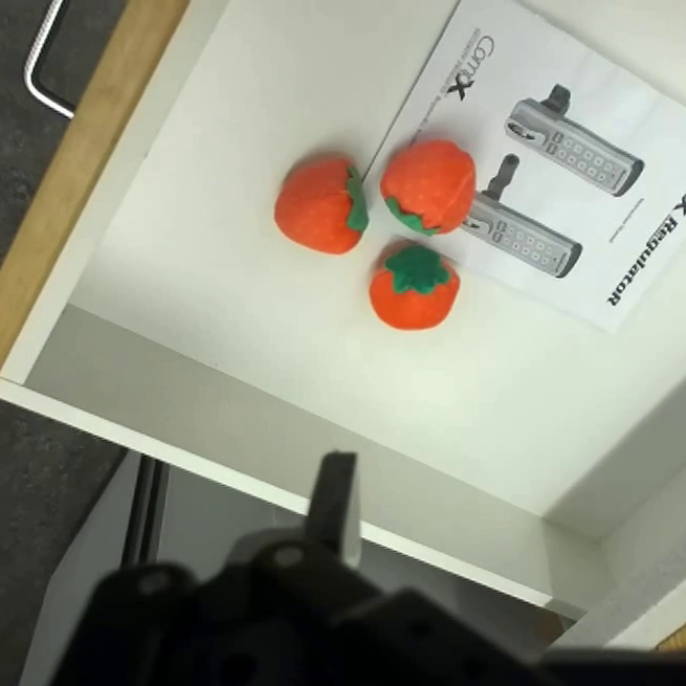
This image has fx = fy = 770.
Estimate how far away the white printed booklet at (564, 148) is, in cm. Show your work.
Real span: about 14.6 cm
Endpoints: (489, 276), (614, 63)
Span in the image = sqrt((614 - 489)^2 + (276 - 63)^2) = 247 px
Depth = focal length * real span / span in the image = 770 * 14.6 / 247 = 45.5 cm
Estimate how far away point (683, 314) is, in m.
0.544
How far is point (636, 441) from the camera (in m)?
0.607
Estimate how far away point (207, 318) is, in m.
0.503
